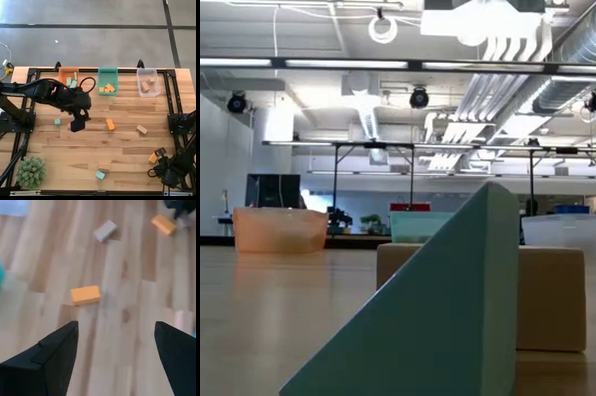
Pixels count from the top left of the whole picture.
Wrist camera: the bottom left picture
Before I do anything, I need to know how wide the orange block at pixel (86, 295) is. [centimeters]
3.7 cm

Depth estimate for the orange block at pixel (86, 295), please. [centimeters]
38.7 cm

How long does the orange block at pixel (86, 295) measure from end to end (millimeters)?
64 mm

